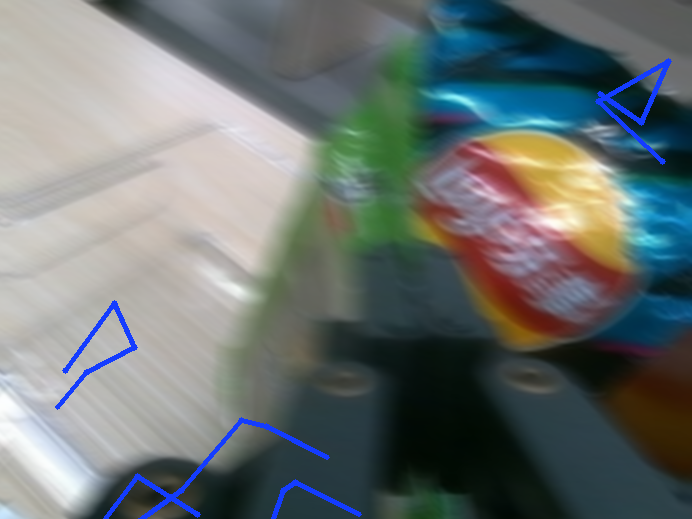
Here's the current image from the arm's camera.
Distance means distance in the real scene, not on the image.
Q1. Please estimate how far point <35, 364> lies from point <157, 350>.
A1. approx. 5.2 centimetres

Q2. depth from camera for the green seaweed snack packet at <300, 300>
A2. approx. 16.6 centimetres

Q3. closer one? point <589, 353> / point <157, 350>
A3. point <589, 353>

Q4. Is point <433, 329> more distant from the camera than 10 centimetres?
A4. nope

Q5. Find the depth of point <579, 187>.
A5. approx. 13.6 centimetres

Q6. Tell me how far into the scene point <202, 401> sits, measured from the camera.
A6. approx. 26.6 centimetres

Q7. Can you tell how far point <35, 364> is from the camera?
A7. approx. 25.6 centimetres

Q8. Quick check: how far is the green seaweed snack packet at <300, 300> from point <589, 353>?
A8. approx. 7.7 centimetres

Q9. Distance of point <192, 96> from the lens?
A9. approx. 43.9 centimetres

